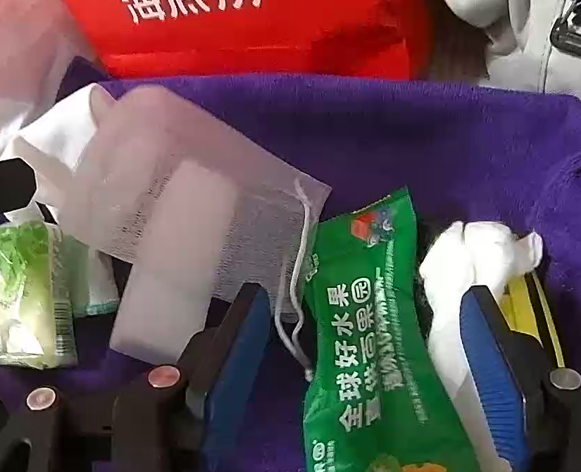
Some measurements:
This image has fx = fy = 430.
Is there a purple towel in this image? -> yep
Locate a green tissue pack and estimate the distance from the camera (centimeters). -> x=26, y=289, 19.4cm
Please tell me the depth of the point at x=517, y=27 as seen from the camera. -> 16.4cm
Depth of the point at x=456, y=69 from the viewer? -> 22.7cm
